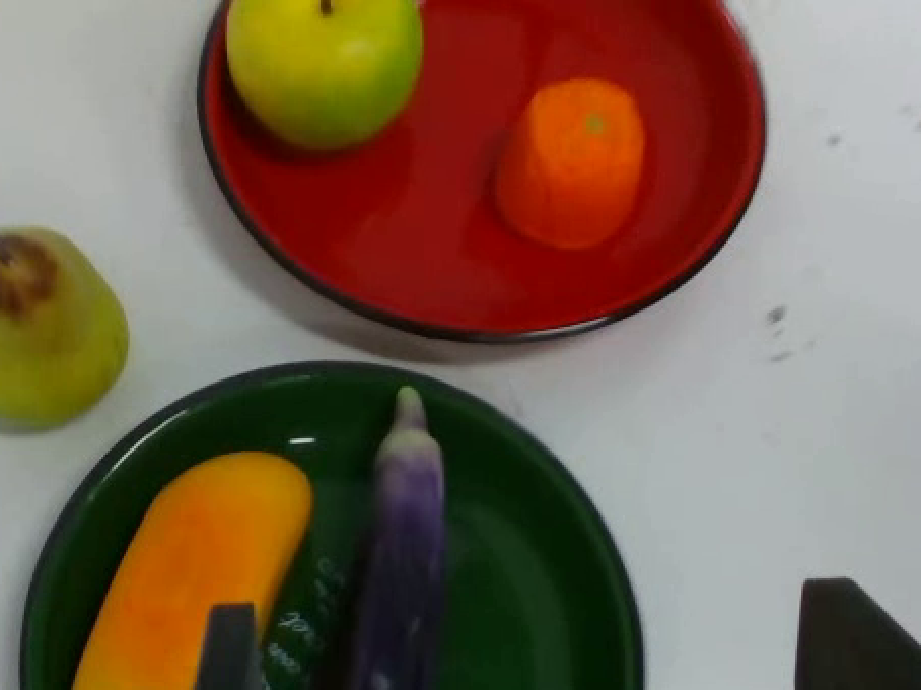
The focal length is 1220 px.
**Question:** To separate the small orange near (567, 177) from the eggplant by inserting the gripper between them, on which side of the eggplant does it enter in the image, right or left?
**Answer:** right

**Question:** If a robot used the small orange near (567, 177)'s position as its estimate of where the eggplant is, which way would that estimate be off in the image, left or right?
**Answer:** right

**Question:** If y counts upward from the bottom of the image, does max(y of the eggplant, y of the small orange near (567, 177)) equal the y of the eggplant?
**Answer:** no

